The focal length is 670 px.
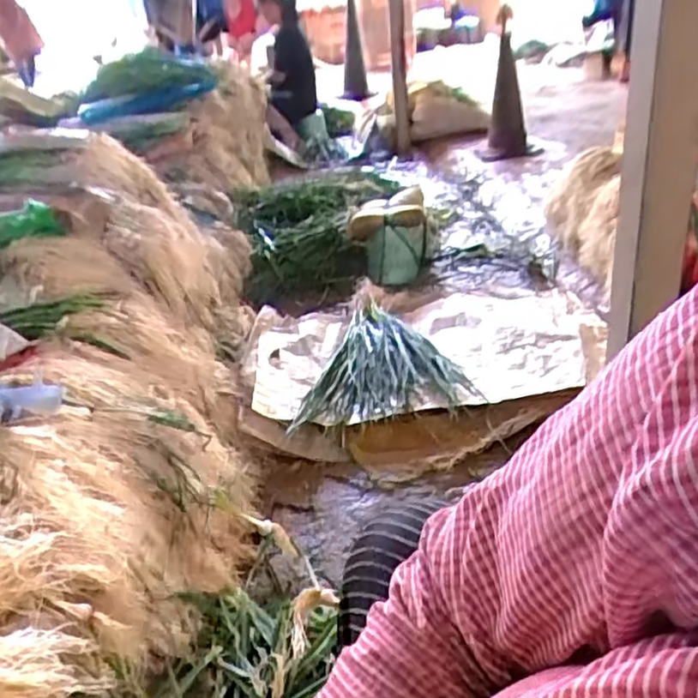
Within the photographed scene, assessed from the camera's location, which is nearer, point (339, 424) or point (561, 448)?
point (561, 448)

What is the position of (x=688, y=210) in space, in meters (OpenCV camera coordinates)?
(0.508, -0.207, 1.001)

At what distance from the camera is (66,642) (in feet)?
1.83

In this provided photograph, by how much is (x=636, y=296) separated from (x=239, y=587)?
770 millimetres

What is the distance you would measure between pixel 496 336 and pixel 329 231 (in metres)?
0.75

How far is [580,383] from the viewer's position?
4.538ft

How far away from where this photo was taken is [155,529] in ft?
2.86

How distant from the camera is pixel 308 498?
4.146ft

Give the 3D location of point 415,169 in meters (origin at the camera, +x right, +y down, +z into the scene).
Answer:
(0.244, -0.659, 2.456)

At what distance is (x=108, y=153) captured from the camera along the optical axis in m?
1.23

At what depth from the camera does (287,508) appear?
1245 mm

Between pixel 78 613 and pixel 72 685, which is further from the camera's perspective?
pixel 78 613

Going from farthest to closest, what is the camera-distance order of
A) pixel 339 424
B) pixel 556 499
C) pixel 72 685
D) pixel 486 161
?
pixel 486 161, pixel 339 424, pixel 72 685, pixel 556 499

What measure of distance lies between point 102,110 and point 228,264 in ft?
2.03

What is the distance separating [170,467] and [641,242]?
0.77 meters

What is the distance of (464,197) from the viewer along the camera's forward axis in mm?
2414

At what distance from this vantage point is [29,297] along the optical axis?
108.9 centimetres

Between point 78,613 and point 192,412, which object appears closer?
point 78,613

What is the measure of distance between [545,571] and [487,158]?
246.0 centimetres

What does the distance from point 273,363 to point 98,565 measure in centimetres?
86.9

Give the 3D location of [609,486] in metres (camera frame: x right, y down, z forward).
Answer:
(0.096, 0.051, 0.247)

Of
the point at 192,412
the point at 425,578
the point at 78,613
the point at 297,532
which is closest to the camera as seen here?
the point at 425,578

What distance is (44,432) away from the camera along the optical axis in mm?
776
